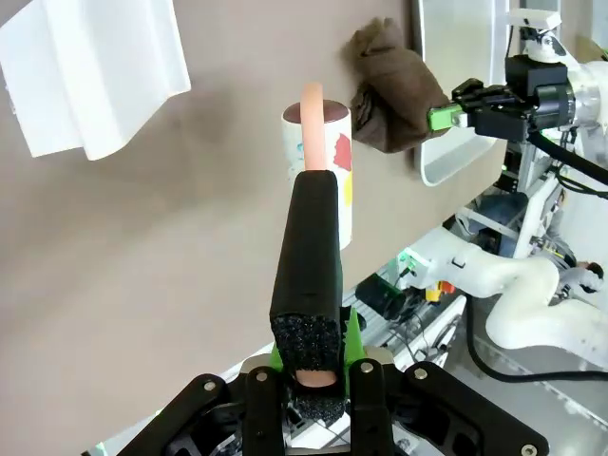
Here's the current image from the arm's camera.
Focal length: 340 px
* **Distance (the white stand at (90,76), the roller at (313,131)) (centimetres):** 12.1
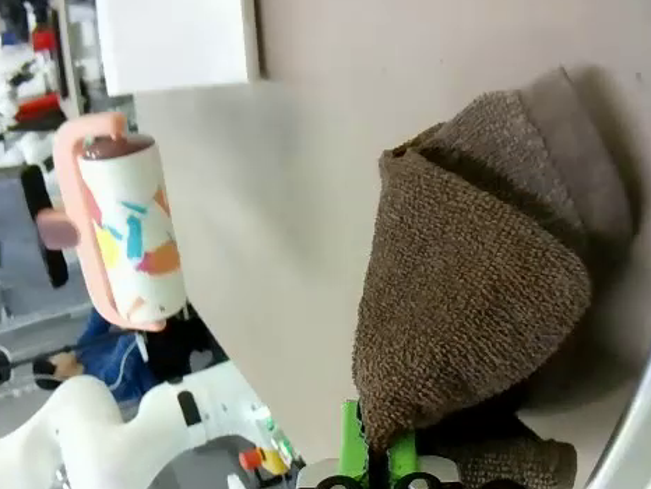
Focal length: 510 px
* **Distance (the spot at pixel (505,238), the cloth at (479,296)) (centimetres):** 1.6
